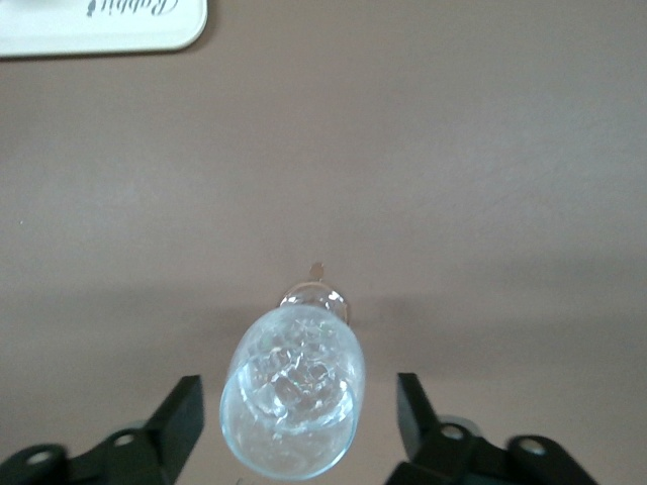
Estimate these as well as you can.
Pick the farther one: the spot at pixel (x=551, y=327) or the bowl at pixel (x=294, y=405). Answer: The spot at pixel (x=551, y=327)
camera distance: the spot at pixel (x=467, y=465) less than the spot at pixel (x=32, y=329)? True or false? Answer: True
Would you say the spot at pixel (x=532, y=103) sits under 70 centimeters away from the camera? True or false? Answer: True
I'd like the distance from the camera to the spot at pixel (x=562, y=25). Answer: 35.5 centimeters
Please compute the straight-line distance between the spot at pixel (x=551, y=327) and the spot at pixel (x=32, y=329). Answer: 50.0 centimeters
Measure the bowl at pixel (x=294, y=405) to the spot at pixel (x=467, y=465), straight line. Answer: 10.1 centimeters
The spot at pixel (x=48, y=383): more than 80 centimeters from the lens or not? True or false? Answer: False
